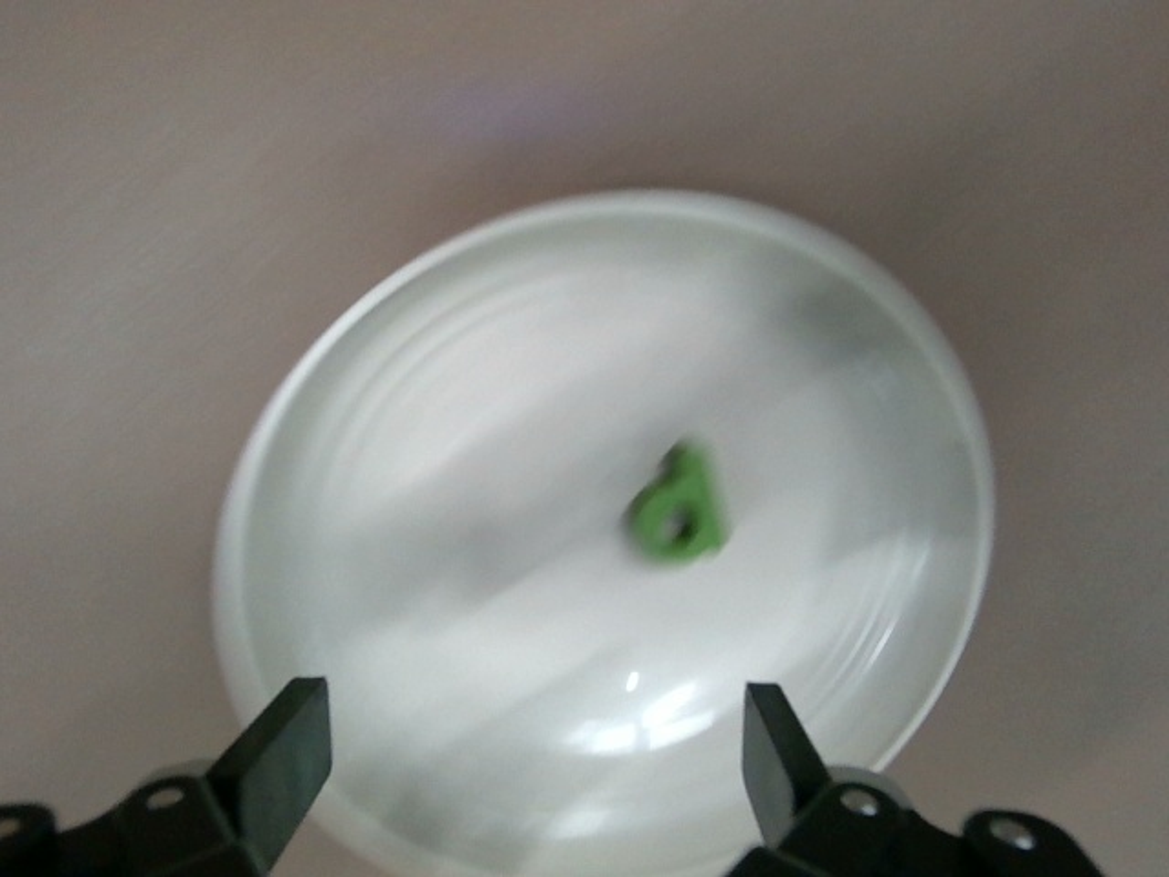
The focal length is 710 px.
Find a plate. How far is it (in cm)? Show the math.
Location: (435, 549)
Opposite edges: (220, 534), (990, 534)
Apparent span = 990 - 220 = 770 px
True span ≈ 19.5 cm
Distance = focal length * true span / apparent span = 710 * 19.5 / 770 = 18.0 cm
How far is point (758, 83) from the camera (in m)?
0.172
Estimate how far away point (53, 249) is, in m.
0.164
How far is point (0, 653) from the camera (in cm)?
19.2
